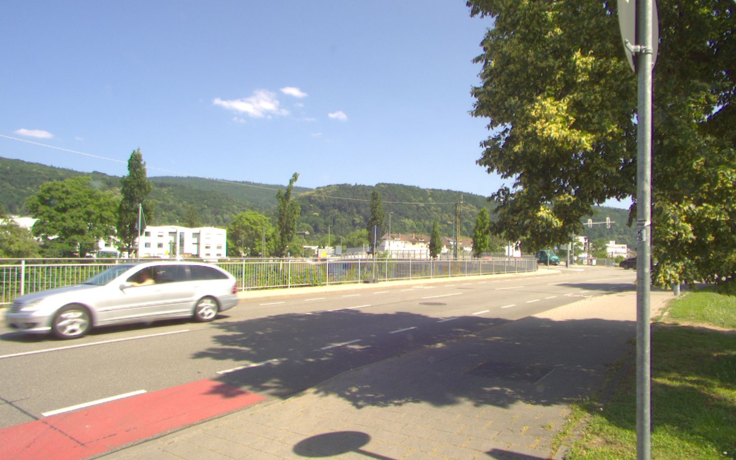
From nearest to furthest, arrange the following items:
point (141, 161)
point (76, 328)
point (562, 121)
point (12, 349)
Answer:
1. point (562, 121)
2. point (12, 349)
3. point (76, 328)
4. point (141, 161)

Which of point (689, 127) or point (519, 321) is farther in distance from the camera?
point (519, 321)

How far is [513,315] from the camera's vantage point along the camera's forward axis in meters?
12.2

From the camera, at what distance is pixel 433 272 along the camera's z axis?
30.2m

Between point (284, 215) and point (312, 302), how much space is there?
310 inches

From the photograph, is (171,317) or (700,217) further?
(171,317)

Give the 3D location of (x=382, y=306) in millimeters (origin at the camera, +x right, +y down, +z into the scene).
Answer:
(458, 2230, 13472)

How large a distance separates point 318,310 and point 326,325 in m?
2.82

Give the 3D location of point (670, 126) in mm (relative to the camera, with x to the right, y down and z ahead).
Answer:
(2887, -954, 4291)

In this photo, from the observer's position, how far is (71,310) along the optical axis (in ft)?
27.7

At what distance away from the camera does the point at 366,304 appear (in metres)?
13.8

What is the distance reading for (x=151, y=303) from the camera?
9275 millimetres

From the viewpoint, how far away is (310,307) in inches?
521

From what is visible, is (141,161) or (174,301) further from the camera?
(141,161)

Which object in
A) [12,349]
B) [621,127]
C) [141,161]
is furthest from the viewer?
[141,161]

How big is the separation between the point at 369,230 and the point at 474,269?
36.1 ft

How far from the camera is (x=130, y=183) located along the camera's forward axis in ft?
54.2

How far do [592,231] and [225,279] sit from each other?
29.3 ft

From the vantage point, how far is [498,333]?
8344 millimetres

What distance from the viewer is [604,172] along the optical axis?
3.75 meters

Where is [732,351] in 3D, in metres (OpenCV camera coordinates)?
(5.09, 1.64, 6.14)

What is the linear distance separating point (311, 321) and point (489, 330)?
4119 mm

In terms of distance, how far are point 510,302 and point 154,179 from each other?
13805 millimetres
